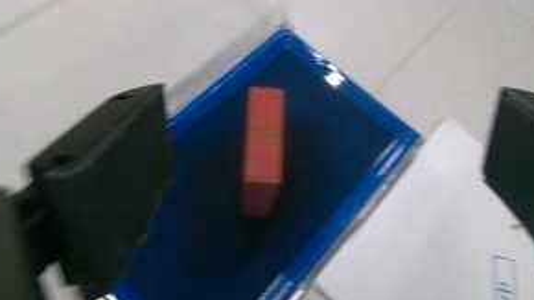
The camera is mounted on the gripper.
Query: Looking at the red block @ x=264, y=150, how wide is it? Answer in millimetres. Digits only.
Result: 12
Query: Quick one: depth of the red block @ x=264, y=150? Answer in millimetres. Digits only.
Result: 119
